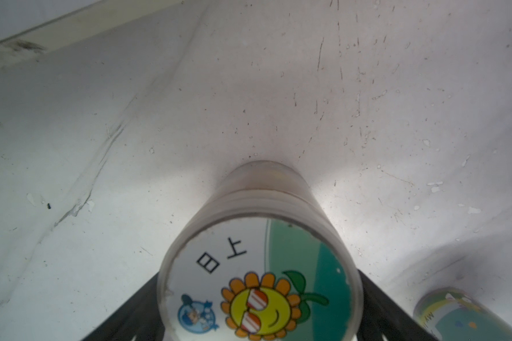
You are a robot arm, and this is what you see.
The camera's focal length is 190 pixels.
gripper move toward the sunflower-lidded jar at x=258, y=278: left by 0 cm, up by 2 cm, back by 1 cm
